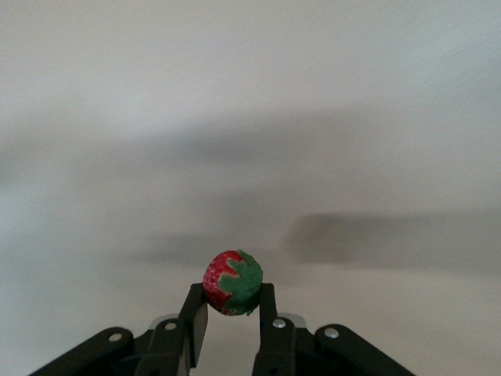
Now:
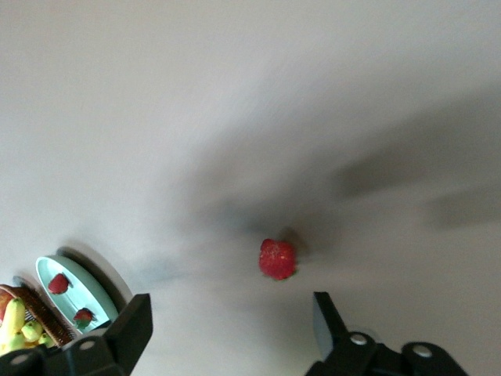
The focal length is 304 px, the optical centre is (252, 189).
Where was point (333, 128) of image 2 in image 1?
[201, 164]
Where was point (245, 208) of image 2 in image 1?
[108, 217]
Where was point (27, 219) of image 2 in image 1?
out of view
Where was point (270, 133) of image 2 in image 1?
[146, 152]
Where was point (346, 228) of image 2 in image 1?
[196, 257]
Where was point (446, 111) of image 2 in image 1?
[287, 178]
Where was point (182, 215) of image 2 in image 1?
[40, 209]
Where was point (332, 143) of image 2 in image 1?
[197, 178]
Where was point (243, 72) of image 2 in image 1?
[133, 89]
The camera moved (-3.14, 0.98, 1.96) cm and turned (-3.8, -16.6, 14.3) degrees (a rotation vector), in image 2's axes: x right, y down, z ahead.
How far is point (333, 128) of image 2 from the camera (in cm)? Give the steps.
Match in image 1: (201, 164)
Lens distortion: small
With the camera's turn undone = (201, 164) rotated by (3.8, 16.6, -14.3) degrees = (282, 146)
Parallax in x = 282 - 333 = -51 px
Pixels from centre = 282 - 252 = 30 px
Depth = (focal length * move right - pixels from centre * move ahead) / parallax = (304 * (-3.14) - 30 * 1.96) / (-51) = (-954.56 - 58.8) / (-51) = -1013.36 / (-51) = 19.9 cm
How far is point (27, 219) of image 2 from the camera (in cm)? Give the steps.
Match in image 1: out of view, so can't triangulate
Depth by eye ~ 53.5 cm
